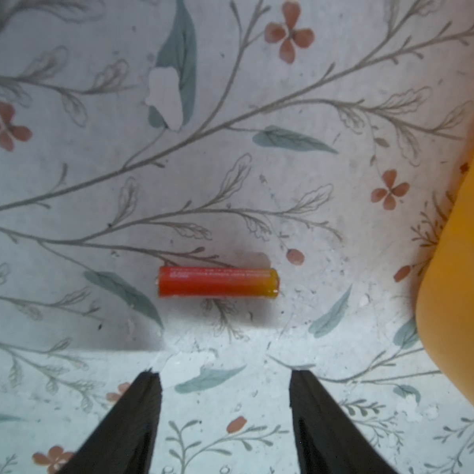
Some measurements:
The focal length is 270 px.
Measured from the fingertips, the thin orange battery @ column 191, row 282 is 38 mm away.
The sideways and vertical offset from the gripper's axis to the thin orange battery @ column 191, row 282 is 15 mm left and 32 mm up.
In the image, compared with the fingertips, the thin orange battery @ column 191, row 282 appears higher.
